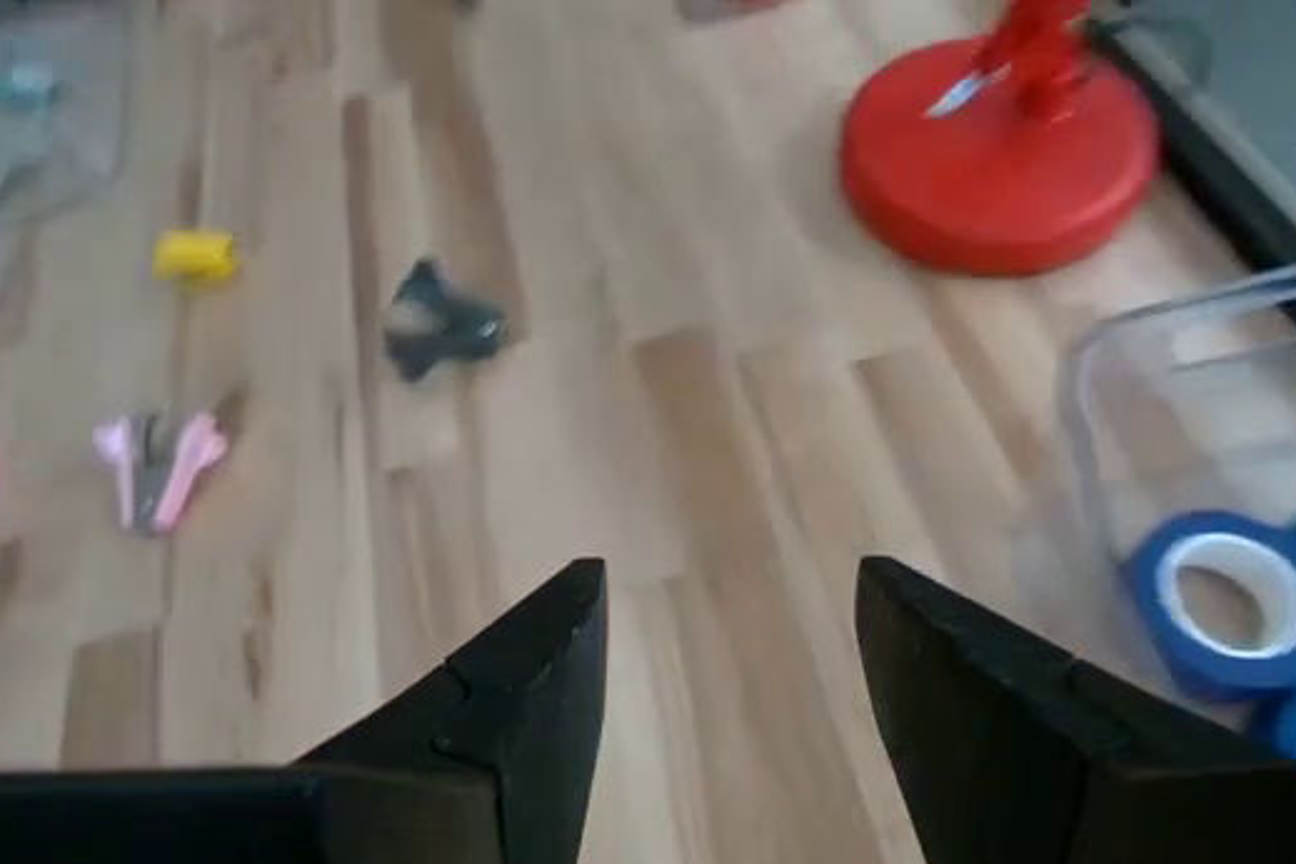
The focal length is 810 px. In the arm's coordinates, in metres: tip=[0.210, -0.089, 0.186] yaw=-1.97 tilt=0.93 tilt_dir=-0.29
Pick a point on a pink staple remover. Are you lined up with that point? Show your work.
Pink staple remover: at (156, 465)
Spot straight below the gripper: (774, 810)
Gap right in the picture ≈ -0.272 m
Gap up in the picture ≈ 0.145 m
Picture right, in the arm's axes = (cos(yaw), sin(yaw)) = (cos(-1.97), sin(-1.97)) = (-0.389, -0.921)
Picture up, in the arm's axes = (-sin(yaw), cos(yaw)) = (0.921, -0.389)
Move = gap right * picture right + gap up * picture up = -0.272 * (-0.389, -0.921) + 0.145 * (0.921, -0.389) = (0.239, 0.194) m
Target = tip + move = (0.210, -0.089) + (0.239, 0.194) = (0.449, 0.105) m
Length of the move = sqrt(0.239^2 + 0.194^2) = 0.308 m
Lined up (within 0.02 m)? 0.308 >= 0.02, so no
